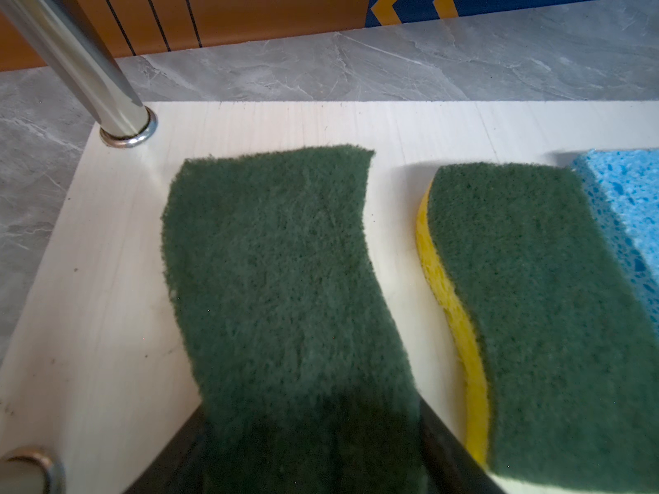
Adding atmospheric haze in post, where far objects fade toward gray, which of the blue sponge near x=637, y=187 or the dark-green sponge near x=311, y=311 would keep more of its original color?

the dark-green sponge

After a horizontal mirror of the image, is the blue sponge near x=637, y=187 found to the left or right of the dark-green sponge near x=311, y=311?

left

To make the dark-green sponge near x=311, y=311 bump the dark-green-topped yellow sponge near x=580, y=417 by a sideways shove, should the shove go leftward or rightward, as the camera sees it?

rightward

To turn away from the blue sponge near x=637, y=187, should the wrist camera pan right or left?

left

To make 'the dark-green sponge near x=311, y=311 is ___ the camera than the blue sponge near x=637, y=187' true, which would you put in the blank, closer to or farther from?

closer to

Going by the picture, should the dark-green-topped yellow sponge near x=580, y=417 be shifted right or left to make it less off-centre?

left

